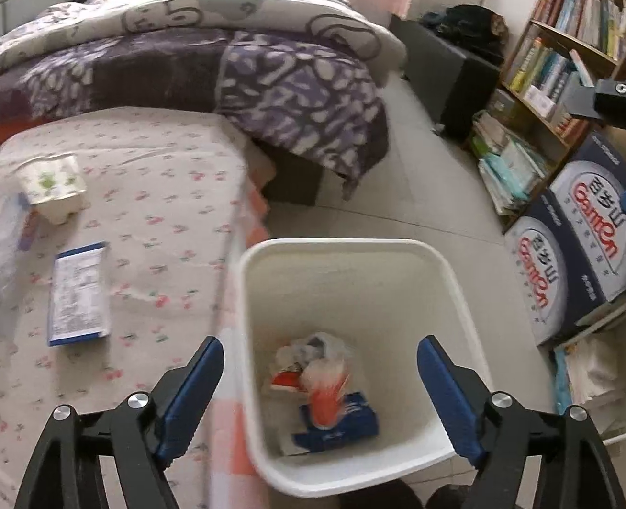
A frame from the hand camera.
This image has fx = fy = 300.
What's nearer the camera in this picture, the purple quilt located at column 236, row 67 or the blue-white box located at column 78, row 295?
The blue-white box is closer to the camera.
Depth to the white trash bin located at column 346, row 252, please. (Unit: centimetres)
30.4cm, roughly.
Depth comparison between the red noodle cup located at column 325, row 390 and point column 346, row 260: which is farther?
The red noodle cup located at column 325, row 390 sits farther back.
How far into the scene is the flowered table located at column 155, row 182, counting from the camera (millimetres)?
I'd estimate 293mm.
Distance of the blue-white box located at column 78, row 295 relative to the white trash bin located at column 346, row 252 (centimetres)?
It's about 26.0cm.
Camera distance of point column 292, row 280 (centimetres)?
I'd say 31.7cm.
